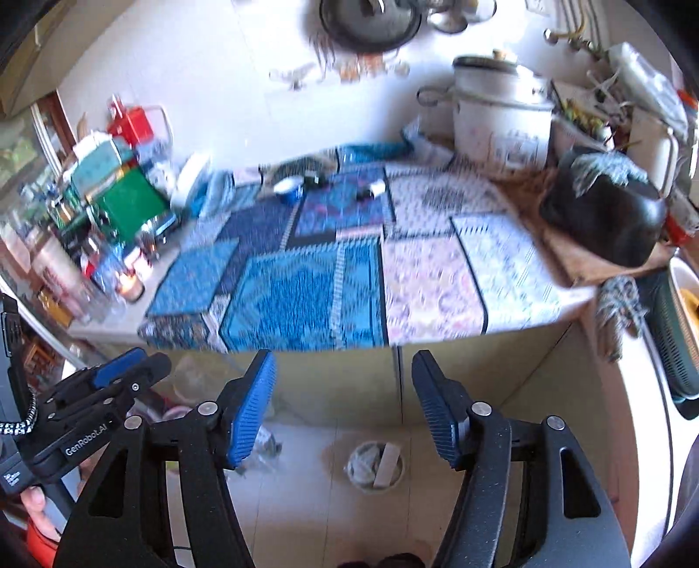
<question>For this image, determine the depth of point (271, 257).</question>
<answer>49 cm</answer>
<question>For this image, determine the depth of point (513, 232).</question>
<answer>39 cm</answer>
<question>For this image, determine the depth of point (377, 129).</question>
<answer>65 cm</answer>
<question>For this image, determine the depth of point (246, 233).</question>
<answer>57 cm</answer>
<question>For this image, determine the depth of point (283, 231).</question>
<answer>54 cm</answer>
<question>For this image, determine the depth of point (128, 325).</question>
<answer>46 cm</answer>
